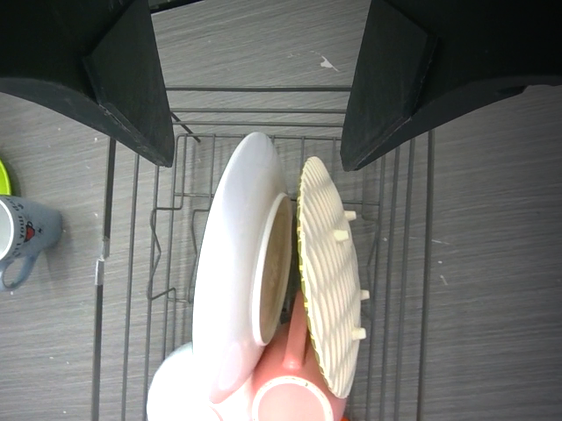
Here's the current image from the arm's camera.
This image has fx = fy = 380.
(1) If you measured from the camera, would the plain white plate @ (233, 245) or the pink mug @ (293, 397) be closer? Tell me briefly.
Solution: The plain white plate sits closer.
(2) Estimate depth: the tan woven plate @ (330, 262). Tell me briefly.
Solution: It's 24.4 cm away.
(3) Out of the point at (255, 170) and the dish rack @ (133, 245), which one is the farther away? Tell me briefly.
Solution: That would be the dish rack @ (133, 245).
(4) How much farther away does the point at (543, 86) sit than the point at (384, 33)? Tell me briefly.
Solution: The gap is 27.0 cm.
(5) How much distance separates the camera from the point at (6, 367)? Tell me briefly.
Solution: Depth: 42.7 cm.
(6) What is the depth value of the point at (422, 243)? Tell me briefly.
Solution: About 38.4 cm from the camera.
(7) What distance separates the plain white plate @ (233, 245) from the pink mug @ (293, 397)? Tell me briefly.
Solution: About 12.9 cm apart.
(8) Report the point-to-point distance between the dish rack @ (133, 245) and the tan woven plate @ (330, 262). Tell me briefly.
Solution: Best guess: 25.8 cm.
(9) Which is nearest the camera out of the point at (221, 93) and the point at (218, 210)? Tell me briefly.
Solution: I'd say the point at (218, 210).
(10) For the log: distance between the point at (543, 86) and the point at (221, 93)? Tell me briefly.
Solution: They're about 31.3 cm apart.
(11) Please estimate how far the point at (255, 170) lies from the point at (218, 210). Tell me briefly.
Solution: The distance is about 4.3 cm.
